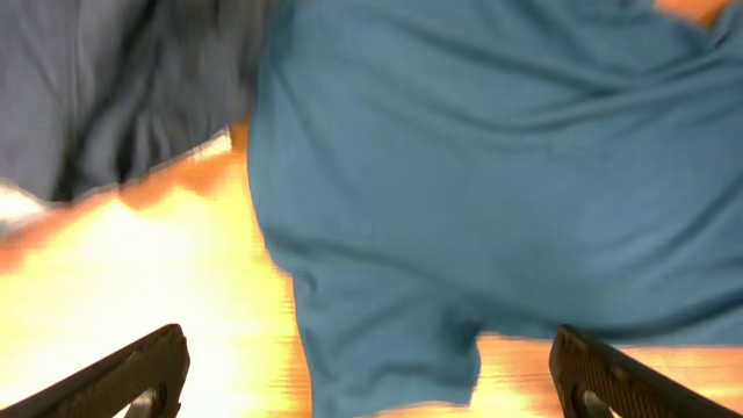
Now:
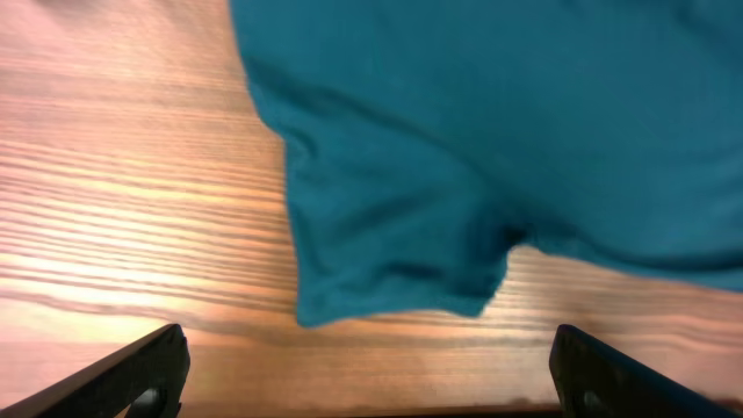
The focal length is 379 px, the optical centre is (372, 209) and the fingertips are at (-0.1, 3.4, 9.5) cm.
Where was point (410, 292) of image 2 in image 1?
[405, 388]
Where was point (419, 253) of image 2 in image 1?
[406, 353]
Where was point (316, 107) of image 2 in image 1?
[312, 253]
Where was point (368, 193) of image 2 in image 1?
[358, 311]
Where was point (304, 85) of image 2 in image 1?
[305, 239]
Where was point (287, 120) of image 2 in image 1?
[293, 264]
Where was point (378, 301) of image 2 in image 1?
[379, 399]
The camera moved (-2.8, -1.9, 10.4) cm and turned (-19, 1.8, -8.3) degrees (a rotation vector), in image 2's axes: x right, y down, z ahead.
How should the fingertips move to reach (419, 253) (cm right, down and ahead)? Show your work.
Same point in image 1: (406, 353)
Lens distortion: small
Corrected for the turn = (406, 353) rotated by (19, -1.8, 8.3) degrees = (381, 223)
Parallax in x = 381 - 419 = -38 px
Pixels from centre = 381 - 372 = 9 px
Depth = (focal length * move right - pixels from centre * move ahead) / parallax = (379 * (-2.8) - 9 * 10.4) / (-38) = (-1061.2 - 93.6) / (-38) = -1154.8 / (-38) = 30.4 cm
Right of the camera = (x - centre x) * depth / focal length = (419 - 372) * 30.4 / 379 = 3.8 cm
Down from the camera = (y - centre y) * depth / focal length = (253 - 209) * 30.4 / 379 = 3.5 cm
Offset = (right, down, depth) - fingertips = (3.8, 3.5, 30.4) - (-0.1, 3.4, 9.5) = (3.9, 0.1, 20.9) cm
Between the fingers? no
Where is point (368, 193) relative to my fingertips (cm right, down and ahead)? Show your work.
Same point in image 1: (358, 311)
Lens distortion: small
Corrected for the turn = (358, 311) rotated by (19, -1.8, 8.3) degrees = (341, 180)
Parallax in x = 341 - 368 = -27 px
Pixels from centre = 341 - 372 = -31 px
Depth = (focal length * move right - pixels from centre * move ahead) / parallax = (379 * (-2.8) - (-31) * 10.4) / (-27) = (-1061.2 - (-322.4)) / (-27) = -738.8 / (-27) = 27.4 cm
Right of the camera = (x - centre x) * depth / focal length = (368 - 372) * 27.4 / 379 = -0.3 cm
Down from the camera = (y - centre y) * depth / focal length = (193 - 209) * 27.4 / 379 = -1.2 cm
Offset = (right, down, depth) - fingertips = (-0.3, -1.2, 27.4) - (-0.1, 3.4, 9.5) = (-0.2, -4.6, 17.9) cm
Between the fingers? no
